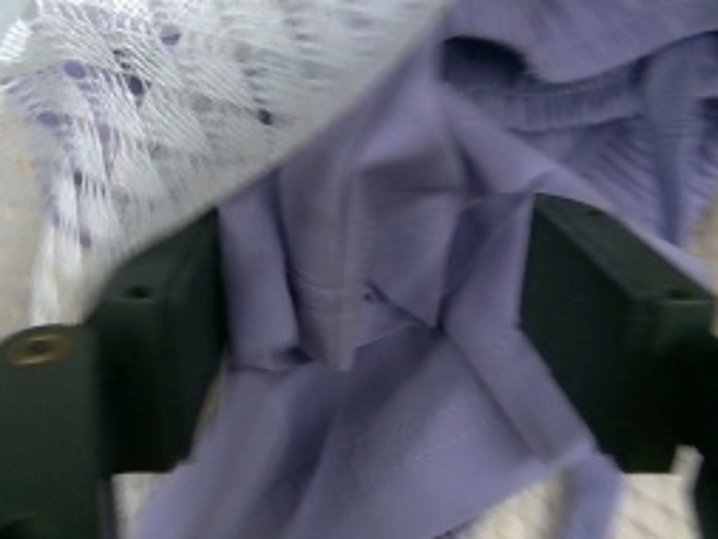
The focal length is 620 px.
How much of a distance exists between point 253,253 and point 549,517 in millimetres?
91

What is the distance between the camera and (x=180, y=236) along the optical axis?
0.081 m

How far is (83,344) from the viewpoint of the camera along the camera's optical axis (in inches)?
2.43

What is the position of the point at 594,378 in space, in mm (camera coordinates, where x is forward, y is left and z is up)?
(74, -27, -13)

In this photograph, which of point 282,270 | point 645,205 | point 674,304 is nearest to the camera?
point 674,304

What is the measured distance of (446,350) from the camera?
11.4cm

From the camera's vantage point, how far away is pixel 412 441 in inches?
4.32

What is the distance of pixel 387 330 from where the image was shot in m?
0.114

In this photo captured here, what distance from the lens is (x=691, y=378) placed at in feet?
0.219

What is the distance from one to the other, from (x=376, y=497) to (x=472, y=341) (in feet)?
0.105

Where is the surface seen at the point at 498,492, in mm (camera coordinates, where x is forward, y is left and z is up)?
(110, -24, -39)

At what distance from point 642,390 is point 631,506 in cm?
8.3

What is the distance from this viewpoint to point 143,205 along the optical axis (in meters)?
0.082

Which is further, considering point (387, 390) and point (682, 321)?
point (387, 390)

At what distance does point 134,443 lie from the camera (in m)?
0.068

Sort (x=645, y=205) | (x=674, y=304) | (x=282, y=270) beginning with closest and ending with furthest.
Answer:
(x=674, y=304) → (x=282, y=270) → (x=645, y=205)

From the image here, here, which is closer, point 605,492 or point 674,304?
point 674,304

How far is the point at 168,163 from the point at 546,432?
0.249ft

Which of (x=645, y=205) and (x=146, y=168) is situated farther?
(x=645, y=205)

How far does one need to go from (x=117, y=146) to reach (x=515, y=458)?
0.274 ft

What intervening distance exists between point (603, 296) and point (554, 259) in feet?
0.040

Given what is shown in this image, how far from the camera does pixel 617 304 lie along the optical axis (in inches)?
2.70

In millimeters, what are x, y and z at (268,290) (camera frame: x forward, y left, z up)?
(91, 14, -3)
